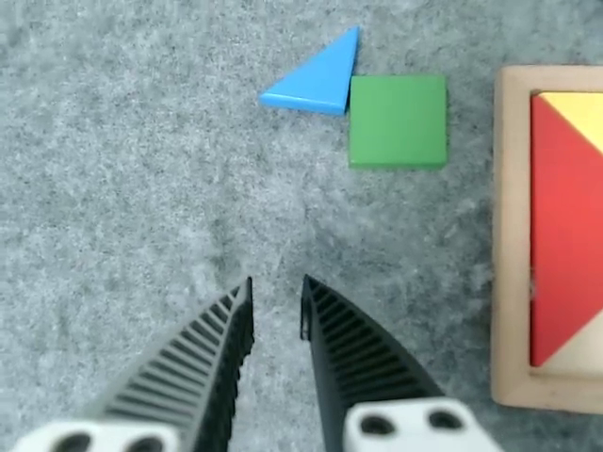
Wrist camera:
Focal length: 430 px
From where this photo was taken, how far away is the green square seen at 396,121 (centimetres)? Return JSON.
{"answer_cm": 13.9}

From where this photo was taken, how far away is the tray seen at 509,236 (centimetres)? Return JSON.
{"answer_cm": 13.3}

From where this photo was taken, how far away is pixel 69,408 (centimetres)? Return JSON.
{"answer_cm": 14.4}

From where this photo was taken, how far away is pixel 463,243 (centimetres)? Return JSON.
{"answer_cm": 14.3}

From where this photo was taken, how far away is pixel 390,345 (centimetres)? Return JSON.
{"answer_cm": 9.4}

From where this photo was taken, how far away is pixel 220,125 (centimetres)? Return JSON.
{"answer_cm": 15.0}

